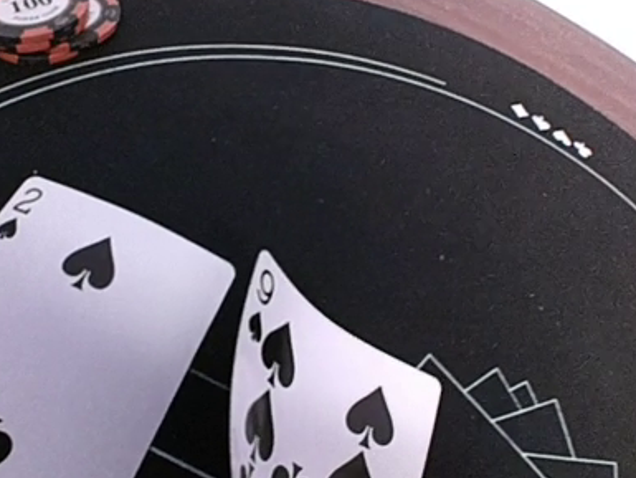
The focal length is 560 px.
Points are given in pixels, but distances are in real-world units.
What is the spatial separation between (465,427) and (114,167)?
0.376ft

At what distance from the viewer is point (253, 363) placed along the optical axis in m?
0.12

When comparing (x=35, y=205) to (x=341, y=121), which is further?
(x=341, y=121)

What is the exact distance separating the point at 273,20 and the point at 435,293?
0.396 feet

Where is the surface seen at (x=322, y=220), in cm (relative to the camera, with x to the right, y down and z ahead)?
(0.1, -0.5, 15.5)

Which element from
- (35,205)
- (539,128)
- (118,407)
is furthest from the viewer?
(539,128)

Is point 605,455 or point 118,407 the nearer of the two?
point 118,407

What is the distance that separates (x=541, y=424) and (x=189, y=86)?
145mm

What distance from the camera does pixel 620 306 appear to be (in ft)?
0.58

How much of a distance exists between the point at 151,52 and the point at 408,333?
4.79 inches

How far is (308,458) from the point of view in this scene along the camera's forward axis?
0.11m

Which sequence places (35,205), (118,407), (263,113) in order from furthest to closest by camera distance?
(263,113)
(35,205)
(118,407)

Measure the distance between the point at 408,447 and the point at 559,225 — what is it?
0.344 feet

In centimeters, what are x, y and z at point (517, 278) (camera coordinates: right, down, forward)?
(6.2, 1.1, 16.7)

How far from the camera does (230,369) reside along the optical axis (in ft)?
0.41

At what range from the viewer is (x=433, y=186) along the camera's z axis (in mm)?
178

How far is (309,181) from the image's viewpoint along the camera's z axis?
16.2 cm

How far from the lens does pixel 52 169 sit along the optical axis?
138 mm

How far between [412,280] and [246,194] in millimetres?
51

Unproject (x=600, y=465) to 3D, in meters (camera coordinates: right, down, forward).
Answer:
(0.084, 0.062, 0.140)

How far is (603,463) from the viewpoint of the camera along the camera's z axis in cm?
14.0

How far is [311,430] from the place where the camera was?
0.12m

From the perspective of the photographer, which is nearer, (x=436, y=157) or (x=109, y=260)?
(x=109, y=260)
